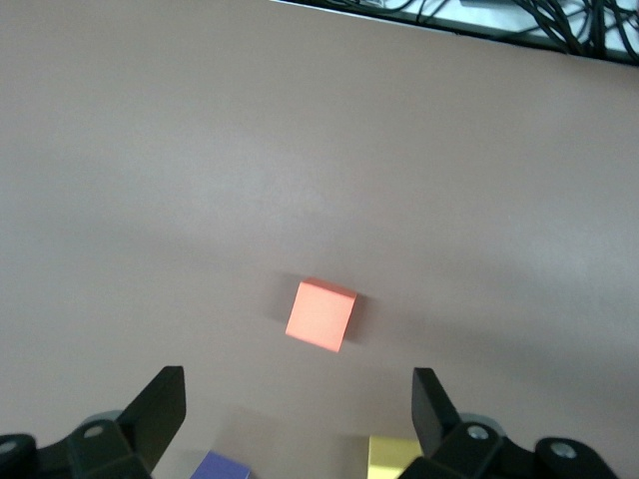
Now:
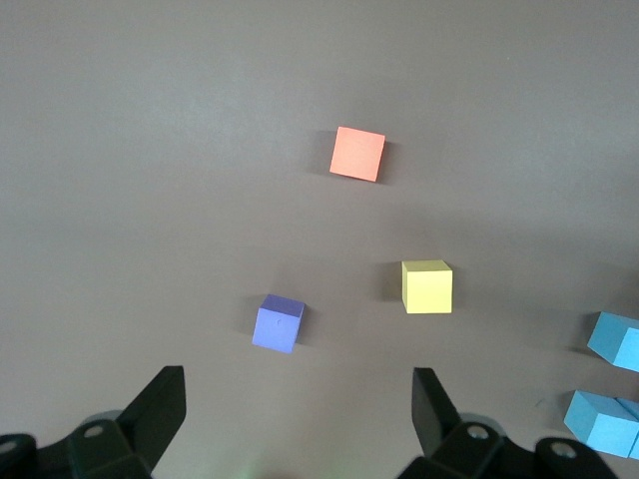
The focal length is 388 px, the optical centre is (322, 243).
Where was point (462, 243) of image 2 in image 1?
hidden
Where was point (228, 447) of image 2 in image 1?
out of view
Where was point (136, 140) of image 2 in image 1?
[85, 257]
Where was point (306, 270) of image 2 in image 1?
[255, 430]
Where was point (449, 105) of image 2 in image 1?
[438, 262]
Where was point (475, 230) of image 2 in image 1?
[462, 411]
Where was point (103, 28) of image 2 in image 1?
[69, 139]
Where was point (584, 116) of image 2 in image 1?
[600, 293]
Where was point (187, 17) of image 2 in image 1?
[156, 137]
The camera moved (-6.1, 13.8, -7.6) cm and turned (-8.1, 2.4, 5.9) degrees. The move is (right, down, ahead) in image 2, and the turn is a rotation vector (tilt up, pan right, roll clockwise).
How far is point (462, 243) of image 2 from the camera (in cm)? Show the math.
Same point in image 1: hidden, so can't triangulate
Estimated depth ≈ 57.4 cm
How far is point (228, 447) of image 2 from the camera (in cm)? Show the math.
Same point in image 1: out of view, so can't triangulate
Estimated depth ≈ 67.6 cm
